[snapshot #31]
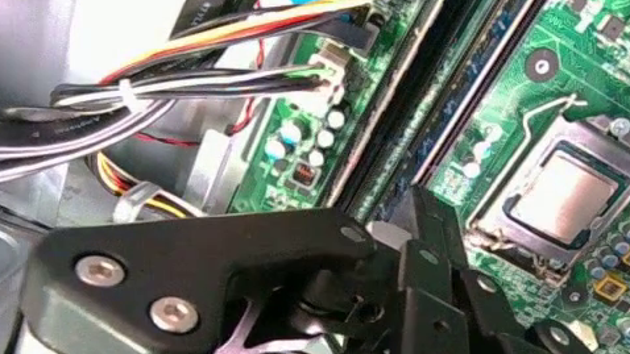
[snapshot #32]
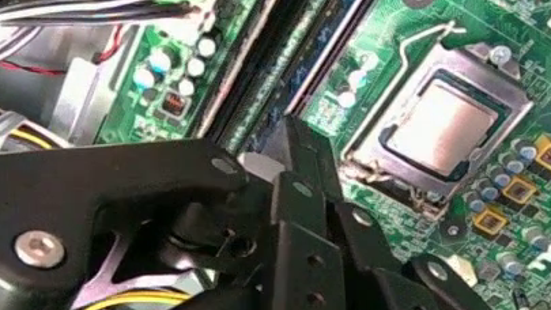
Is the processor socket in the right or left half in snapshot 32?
Right.
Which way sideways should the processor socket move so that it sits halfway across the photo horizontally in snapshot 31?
Left.
